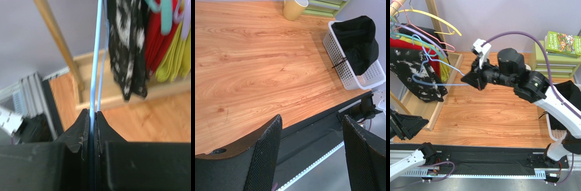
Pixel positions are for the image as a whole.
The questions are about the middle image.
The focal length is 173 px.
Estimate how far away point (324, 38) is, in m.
0.852
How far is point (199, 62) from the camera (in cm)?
48.9
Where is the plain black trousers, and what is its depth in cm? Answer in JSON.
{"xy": [358, 43], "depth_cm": 76.9}
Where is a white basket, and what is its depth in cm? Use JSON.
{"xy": [344, 69], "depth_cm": 78.1}
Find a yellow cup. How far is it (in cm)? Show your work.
Pixel: (294, 8)
Endpoints: (282, 10), (304, 10)
Apparent span = 304 - 282 = 22 px
Actual span ≈ 9.5 cm
Distance from the camera = focal length × actual span / apparent span = 173 × 9.5 / 22 = 74.7 cm
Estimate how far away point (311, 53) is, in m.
0.781
